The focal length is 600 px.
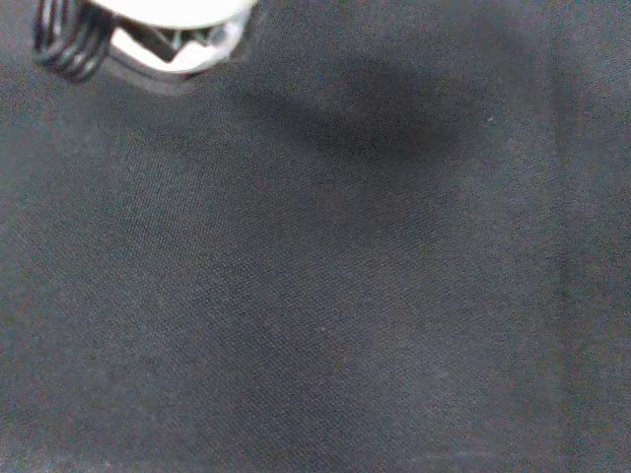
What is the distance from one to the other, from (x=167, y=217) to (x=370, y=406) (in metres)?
0.066

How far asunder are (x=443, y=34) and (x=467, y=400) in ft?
0.352

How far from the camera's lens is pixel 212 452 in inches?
4.93

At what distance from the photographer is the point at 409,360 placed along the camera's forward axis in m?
0.136

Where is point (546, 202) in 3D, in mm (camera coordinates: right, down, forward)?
(59, -9, 156)

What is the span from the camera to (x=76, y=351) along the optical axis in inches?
5.23

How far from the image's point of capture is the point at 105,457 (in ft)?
0.406

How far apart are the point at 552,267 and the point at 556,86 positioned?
0.058 m

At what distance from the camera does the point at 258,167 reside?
156 millimetres

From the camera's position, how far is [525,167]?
161mm

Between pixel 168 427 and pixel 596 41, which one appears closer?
pixel 168 427

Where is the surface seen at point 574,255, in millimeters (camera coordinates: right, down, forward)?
(63, 5, 150)

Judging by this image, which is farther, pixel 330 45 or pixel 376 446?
pixel 330 45

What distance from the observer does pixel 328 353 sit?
136 mm

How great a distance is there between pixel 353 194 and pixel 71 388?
0.079 meters

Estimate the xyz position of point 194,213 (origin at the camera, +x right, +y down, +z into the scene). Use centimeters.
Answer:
(-3.1, -0.6, 14.9)

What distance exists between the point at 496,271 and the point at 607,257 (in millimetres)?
29

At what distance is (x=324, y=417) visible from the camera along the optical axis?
12.9 centimetres

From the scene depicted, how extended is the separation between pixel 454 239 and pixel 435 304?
1.8cm

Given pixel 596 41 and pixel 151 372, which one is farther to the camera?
pixel 596 41

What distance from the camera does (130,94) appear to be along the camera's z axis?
164 mm
